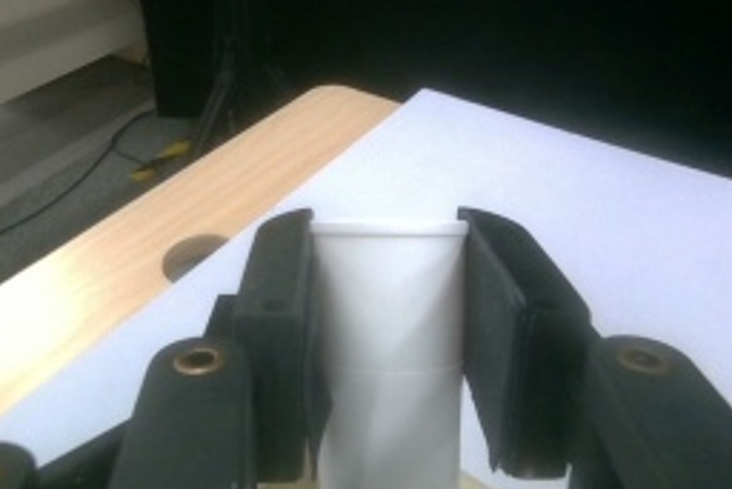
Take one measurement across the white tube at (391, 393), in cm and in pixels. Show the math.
Physical size ≈ 1.9 cm
Endpoints: (333, 393), (458, 393)
Apparent size = 458 - 333 = 125 px
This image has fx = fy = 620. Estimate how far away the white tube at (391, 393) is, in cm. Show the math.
Depth = focal length · physical size / apparent size = 620 · 1.9 / 125 = 9.4 cm
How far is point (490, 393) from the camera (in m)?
0.083
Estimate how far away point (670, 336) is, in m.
0.313
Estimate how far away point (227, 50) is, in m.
1.375
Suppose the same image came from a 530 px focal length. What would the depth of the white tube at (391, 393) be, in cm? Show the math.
Depth = focal length · physical size / apparent size = 530 · 1.9 / 125 = 8.1 cm
